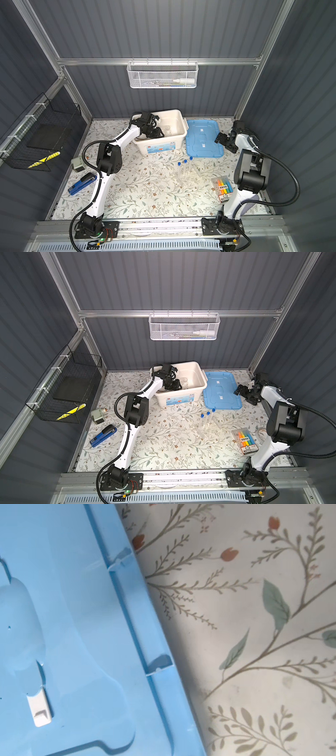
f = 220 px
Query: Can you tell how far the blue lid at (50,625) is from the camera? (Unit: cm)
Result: 17.0
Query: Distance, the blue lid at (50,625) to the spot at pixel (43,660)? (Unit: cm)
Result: 2.8
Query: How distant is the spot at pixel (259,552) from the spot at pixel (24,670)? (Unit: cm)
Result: 19.4
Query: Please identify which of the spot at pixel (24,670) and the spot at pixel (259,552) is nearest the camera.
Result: spot at pixel (259,552)
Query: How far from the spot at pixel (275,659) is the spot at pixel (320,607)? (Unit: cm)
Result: 3.6
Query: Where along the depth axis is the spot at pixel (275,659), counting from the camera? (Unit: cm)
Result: 14.6
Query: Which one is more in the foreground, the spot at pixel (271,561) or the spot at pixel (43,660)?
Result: spot at pixel (271,561)
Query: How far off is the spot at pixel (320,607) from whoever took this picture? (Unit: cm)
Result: 14.3
